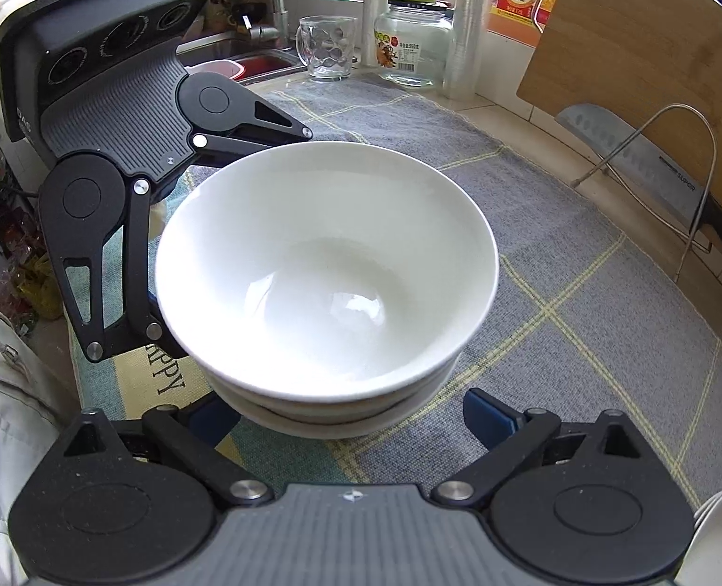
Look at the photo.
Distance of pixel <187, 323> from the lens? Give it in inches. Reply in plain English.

Pixel <187, 323> is at a depth of 3 in.

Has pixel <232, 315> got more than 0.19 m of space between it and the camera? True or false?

false

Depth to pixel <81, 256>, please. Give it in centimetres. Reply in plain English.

Relative to the camera, pixel <81, 256> sits at a depth of 10 cm.

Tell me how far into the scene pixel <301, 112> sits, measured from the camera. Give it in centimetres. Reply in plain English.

Pixel <301, 112> lies at roughly 36 cm from the camera.

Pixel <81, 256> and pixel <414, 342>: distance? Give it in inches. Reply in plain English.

From pixel <81, 256> to pixel <414, 342> it is 5 in.

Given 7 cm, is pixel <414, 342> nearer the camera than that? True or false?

false

